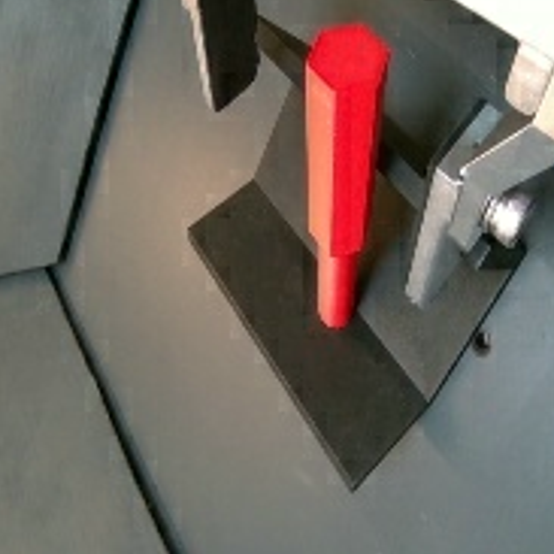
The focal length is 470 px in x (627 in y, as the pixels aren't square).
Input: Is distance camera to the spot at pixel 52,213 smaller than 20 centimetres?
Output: No.
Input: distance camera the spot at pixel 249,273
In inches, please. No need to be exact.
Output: Around 9 inches.
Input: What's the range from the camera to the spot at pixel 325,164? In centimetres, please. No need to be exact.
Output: Around 14 centimetres.
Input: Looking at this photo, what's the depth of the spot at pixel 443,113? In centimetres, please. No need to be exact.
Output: Around 19 centimetres.
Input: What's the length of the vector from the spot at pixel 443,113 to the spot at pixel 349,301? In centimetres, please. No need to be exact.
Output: Around 7 centimetres.
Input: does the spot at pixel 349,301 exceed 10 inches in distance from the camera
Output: No.
